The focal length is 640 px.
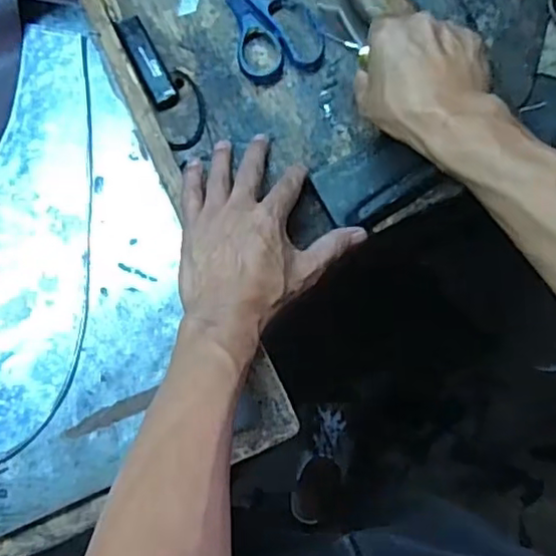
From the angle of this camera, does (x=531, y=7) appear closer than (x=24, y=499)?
No

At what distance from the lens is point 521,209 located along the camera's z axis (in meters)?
0.40

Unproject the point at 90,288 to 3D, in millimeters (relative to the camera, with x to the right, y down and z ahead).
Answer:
(-146, 9, 481)

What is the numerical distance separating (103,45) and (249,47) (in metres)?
0.12

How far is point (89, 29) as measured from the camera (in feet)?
1.68

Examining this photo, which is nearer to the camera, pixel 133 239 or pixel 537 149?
pixel 537 149

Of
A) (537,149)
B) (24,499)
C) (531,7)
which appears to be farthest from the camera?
(531,7)

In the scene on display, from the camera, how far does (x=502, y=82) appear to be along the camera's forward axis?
0.56 meters

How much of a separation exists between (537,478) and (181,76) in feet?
4.07

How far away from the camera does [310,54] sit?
0.54 metres

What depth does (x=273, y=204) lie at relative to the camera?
464 millimetres

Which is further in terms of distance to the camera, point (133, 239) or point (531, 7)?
point (531, 7)

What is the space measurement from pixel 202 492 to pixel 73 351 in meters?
0.20

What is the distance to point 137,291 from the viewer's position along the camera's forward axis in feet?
1.58

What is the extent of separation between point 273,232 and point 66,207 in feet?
0.55

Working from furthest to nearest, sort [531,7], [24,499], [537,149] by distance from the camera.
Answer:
[531,7], [24,499], [537,149]

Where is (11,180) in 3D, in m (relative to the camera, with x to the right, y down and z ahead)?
(-0.214, -0.077, 0.495)

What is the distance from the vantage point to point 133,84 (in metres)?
0.51

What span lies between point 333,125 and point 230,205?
0.12 m

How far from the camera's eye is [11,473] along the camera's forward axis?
18.14 inches

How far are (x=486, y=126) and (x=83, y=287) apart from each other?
0.30 m

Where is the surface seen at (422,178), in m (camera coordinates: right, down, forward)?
(0.111, -0.078, 0.524)

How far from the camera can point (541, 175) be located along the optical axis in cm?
38.9
